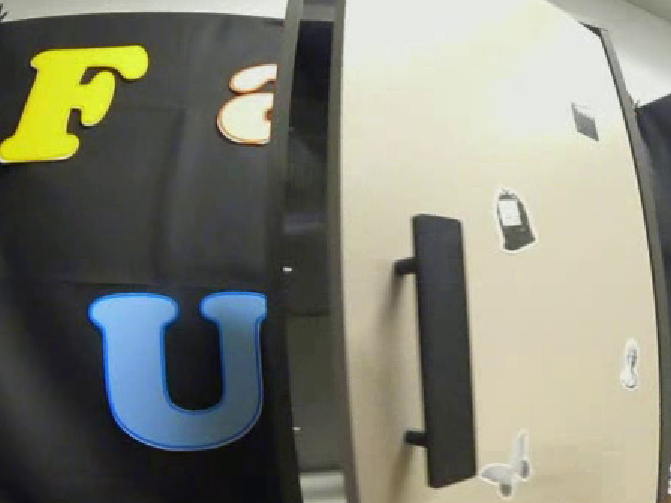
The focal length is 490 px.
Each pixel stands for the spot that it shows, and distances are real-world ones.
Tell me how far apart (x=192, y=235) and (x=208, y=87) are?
0.383m

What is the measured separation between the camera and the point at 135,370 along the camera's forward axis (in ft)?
2.542

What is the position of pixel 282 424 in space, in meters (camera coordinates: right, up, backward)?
(-0.045, -0.149, -0.347)

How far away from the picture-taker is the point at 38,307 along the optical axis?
75.9 centimetres

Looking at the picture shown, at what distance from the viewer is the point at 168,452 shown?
2.448 ft

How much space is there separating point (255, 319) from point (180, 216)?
263 millimetres

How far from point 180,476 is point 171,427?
10.4cm

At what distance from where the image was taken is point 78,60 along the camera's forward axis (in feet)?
2.988

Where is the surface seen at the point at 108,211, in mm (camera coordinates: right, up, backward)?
(-436, 94, -843)

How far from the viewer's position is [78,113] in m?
0.879

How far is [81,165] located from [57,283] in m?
0.264

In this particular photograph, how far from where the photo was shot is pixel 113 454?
0.724m

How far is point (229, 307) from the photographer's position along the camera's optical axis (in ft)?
2.770

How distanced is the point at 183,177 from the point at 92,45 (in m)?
0.484

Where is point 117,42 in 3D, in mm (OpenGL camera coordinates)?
(-533, 558, -948)

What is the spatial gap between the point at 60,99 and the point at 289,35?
2.399ft

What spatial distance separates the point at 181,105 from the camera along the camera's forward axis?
3.103ft

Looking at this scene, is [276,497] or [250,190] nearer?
[276,497]

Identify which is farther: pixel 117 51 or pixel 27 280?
pixel 117 51

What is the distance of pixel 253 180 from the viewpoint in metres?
0.935
